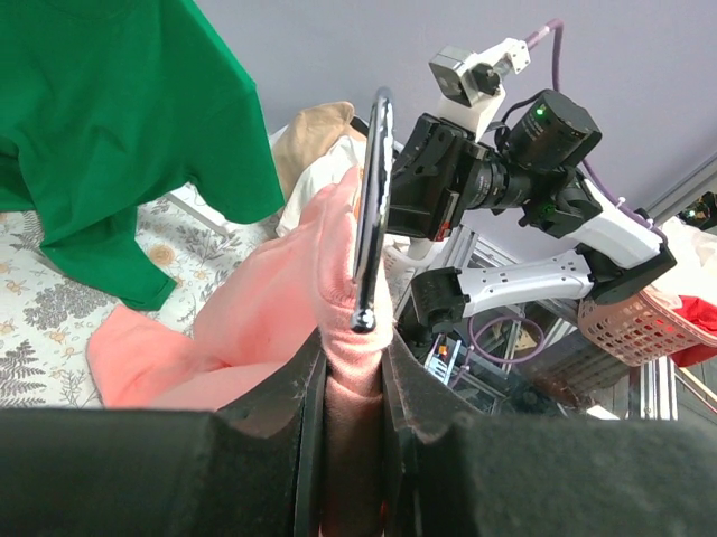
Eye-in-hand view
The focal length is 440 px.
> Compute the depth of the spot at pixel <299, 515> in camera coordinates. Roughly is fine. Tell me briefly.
Roughly 71 mm.
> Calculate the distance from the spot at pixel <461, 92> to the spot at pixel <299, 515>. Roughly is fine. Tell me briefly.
Somewhere around 360 mm.
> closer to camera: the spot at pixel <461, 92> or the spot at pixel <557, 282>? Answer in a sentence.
I'd say the spot at pixel <461, 92>.
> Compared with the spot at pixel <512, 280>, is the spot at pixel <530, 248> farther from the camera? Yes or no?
Yes.
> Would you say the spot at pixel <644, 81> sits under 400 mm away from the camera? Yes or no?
No.
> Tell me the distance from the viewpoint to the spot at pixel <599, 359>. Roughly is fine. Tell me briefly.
Looks like 919 mm.
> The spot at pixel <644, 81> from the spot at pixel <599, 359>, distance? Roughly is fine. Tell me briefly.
Around 547 mm.
